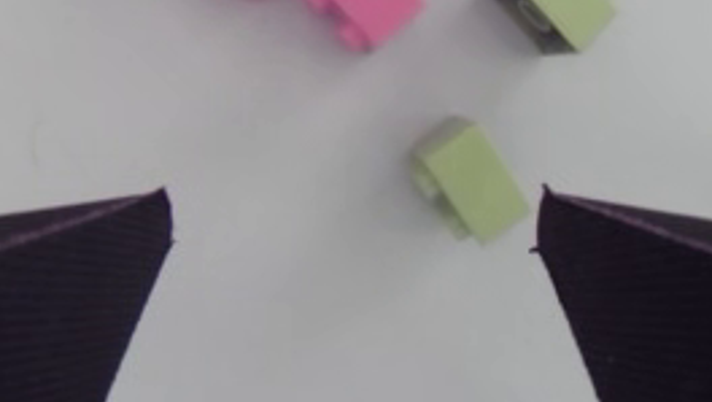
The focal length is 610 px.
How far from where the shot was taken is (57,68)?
18.9cm

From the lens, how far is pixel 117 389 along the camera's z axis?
215 mm

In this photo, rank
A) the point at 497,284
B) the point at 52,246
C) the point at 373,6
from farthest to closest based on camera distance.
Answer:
1. the point at 497,284
2. the point at 373,6
3. the point at 52,246

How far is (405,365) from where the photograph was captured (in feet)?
0.71

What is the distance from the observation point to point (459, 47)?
0.19 meters

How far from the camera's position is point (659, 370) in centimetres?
7.3

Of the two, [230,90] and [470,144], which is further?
[230,90]

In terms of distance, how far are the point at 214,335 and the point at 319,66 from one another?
0.10 m

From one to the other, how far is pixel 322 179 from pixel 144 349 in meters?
0.09

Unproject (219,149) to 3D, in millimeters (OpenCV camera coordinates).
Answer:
(-45, -16, 197)

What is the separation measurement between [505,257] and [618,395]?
0.13m

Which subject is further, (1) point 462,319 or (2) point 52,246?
(1) point 462,319

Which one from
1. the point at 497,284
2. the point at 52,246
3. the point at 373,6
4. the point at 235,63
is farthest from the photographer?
the point at 497,284

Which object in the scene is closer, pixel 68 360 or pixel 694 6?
pixel 68 360

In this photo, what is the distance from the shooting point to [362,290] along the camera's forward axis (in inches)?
8.26

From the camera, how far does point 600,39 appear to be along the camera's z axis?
19.6cm

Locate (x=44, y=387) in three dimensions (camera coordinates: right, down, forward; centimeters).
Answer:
(-3.9, 2.6, 7.0)

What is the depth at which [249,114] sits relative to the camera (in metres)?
0.20

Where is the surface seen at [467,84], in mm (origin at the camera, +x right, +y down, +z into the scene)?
(37, -38, 197)

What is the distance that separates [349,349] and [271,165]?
2.79 inches

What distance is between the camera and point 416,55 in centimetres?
19.4
